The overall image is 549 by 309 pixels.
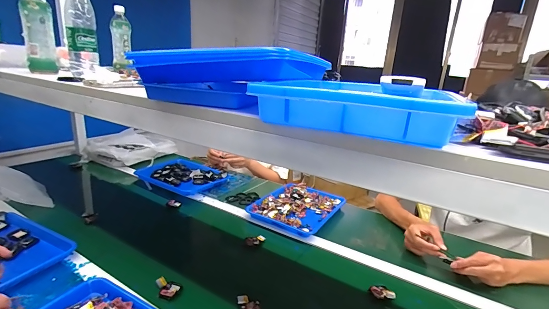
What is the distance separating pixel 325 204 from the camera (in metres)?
1.03

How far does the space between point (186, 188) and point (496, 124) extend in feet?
3.16

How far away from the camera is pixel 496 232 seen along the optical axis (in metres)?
0.95

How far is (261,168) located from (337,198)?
14.41 inches

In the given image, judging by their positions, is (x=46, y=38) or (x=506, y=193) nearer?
(x=506, y=193)

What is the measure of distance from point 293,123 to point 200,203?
75.8 cm

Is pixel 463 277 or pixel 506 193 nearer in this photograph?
pixel 506 193

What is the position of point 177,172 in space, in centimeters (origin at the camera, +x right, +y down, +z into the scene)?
(-38.4, 7.0, 116.9)

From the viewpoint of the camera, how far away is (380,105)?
0.28 meters

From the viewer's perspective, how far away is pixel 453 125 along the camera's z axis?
0.863 ft

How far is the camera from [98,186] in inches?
54.13

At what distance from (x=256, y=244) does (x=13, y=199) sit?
79.1 centimetres

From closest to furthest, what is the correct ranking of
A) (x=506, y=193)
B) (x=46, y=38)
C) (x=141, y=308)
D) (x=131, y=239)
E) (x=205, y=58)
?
1. (x=506, y=193)
2. (x=205, y=58)
3. (x=141, y=308)
4. (x=46, y=38)
5. (x=131, y=239)

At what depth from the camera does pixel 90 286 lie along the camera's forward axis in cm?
58.1

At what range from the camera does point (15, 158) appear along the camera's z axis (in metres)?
1.71

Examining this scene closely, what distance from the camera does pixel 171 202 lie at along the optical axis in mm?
964

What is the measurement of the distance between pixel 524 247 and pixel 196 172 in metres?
1.18

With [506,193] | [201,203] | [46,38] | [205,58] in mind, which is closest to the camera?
[506,193]

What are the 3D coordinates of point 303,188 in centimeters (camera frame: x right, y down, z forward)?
(10.8, 12.8, 111.2)

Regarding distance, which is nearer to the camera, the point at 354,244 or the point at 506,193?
the point at 506,193

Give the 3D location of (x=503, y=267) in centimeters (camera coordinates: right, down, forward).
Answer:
(52.3, 25.7, 67.2)

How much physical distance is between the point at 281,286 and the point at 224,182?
0.50 m

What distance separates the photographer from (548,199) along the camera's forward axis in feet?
0.77
